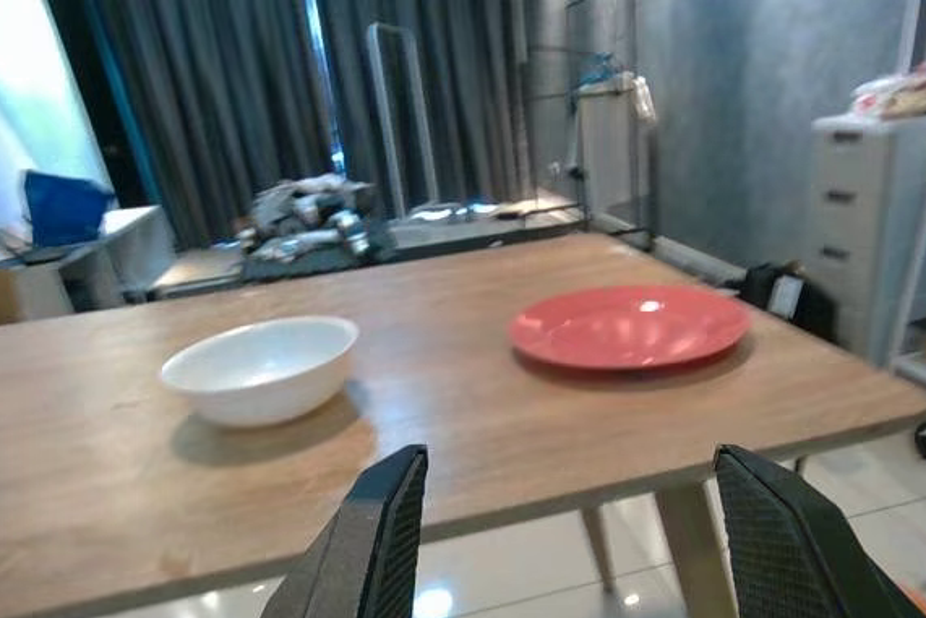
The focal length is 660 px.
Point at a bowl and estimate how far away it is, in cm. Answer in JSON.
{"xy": [260, 367], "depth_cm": 54.3}
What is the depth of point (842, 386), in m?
0.45
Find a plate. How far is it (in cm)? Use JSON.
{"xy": [630, 328], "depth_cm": 57.3}
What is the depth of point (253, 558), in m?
0.34
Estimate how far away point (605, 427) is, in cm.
43.2
